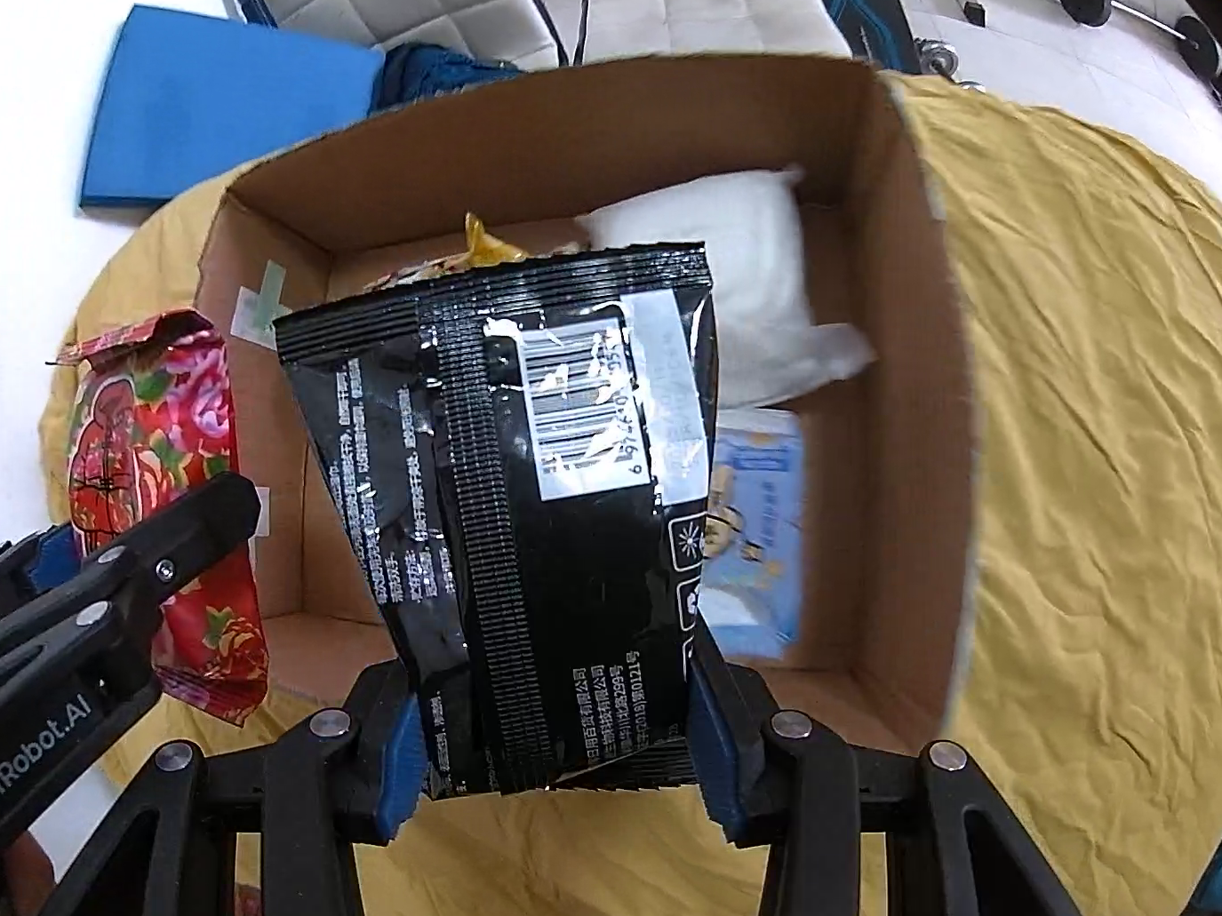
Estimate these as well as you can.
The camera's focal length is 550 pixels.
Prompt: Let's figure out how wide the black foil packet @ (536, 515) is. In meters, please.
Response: approx. 0.06 m

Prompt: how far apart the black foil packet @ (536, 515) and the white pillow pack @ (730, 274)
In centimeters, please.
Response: approx. 17 cm

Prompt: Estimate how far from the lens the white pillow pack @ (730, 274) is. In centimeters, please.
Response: approx. 21 cm

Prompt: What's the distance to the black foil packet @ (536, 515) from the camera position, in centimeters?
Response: approx. 9 cm

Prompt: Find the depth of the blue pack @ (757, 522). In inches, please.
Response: approx. 9 in

